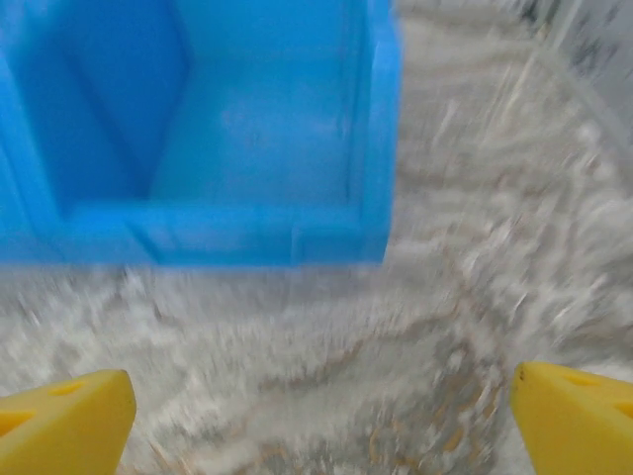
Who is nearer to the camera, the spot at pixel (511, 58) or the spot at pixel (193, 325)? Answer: the spot at pixel (193, 325)
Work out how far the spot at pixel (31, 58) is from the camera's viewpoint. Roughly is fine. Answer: 154 mm
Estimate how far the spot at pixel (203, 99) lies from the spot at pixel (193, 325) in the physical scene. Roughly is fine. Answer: 184 mm
